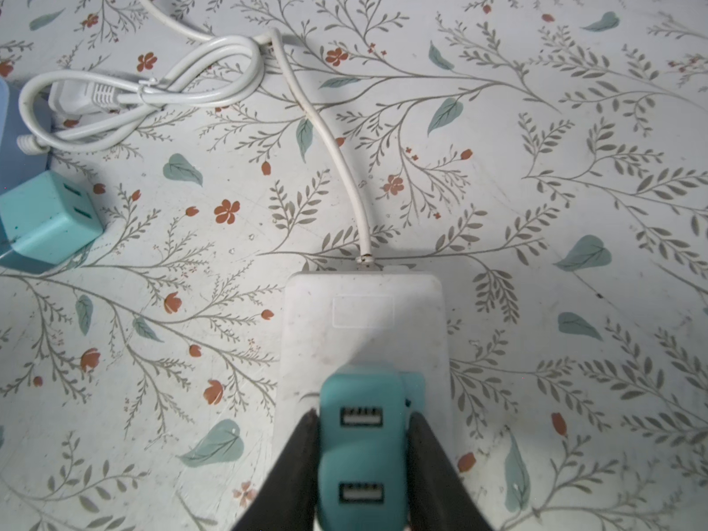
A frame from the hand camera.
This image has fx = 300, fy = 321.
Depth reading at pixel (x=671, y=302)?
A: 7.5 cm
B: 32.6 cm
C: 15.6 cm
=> C
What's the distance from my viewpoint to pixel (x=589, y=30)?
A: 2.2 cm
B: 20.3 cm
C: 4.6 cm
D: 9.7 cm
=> B
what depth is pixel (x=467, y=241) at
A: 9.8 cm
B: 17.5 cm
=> B
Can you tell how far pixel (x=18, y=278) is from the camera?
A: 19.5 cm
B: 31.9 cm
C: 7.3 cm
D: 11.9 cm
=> A
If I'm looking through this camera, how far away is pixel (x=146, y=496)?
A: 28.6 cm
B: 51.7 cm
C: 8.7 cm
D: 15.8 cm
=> D
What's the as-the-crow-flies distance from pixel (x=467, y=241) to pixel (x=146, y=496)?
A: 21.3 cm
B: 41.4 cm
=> A
